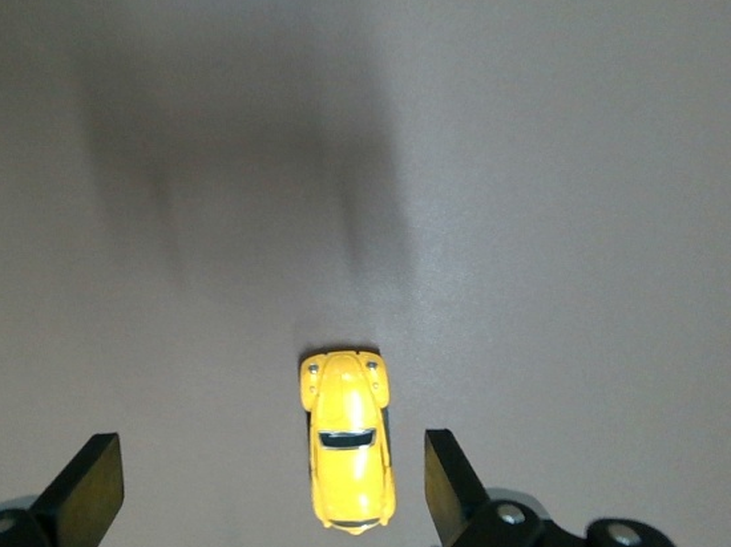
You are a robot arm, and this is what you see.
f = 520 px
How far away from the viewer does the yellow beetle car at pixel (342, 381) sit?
It's about 244 mm away.
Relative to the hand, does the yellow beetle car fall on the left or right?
Right, I think.
